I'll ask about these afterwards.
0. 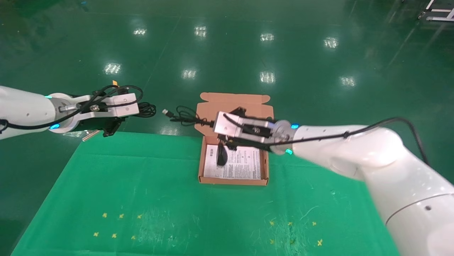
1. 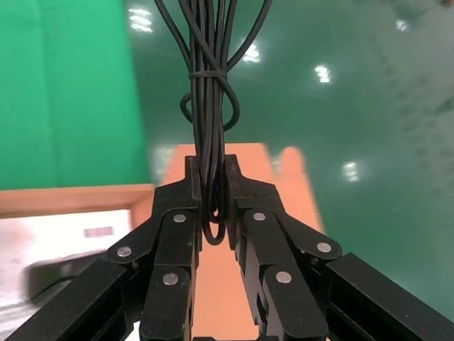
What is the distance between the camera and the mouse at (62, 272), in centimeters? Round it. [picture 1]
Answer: roughly 34 centimetres
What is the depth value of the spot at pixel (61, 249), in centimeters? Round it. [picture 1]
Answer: roughly 34 centimetres
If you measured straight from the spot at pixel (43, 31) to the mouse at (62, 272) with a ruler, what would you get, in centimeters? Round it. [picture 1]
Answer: roughly 27 centimetres
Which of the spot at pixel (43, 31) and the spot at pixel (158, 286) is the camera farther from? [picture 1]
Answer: the spot at pixel (43, 31)
